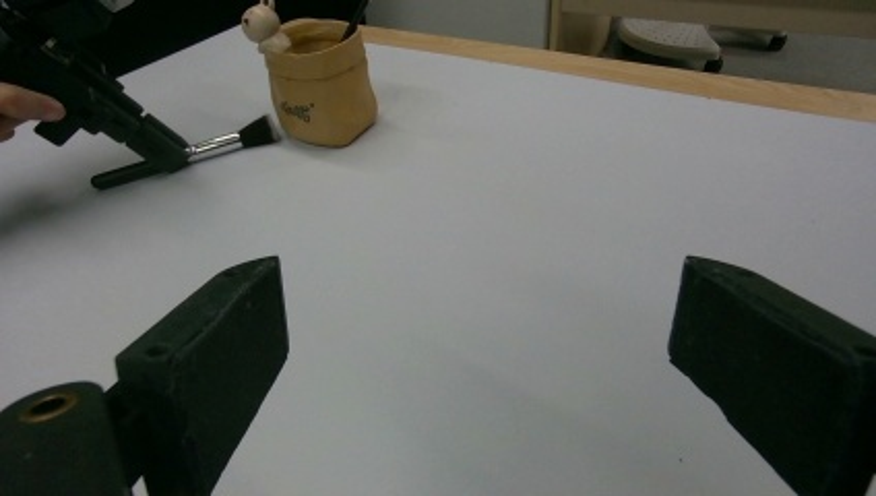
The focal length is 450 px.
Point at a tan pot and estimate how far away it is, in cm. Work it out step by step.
Position in the image: (323, 98)
Edge pixels: (271, 93), (365, 72)
Span in pixels = sqrt((365 - 271)^2 + (93 - 72)^2) = 96 px
True span: about 7.7 cm
Depth = focal length * true span / span in pixels = 450 * 7.7 / 96 = 36.1 cm
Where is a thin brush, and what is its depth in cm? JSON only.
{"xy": [257, 135], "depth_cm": 37.5}
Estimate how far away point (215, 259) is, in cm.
28.3
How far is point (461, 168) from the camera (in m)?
0.328
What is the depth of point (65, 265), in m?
0.293
